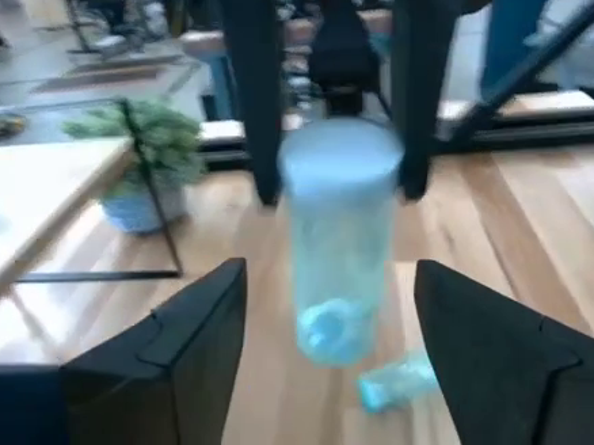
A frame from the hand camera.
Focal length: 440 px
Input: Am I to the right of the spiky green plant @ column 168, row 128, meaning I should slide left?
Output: Yes.
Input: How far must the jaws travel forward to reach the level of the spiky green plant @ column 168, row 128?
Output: Approx. 35.9 cm.
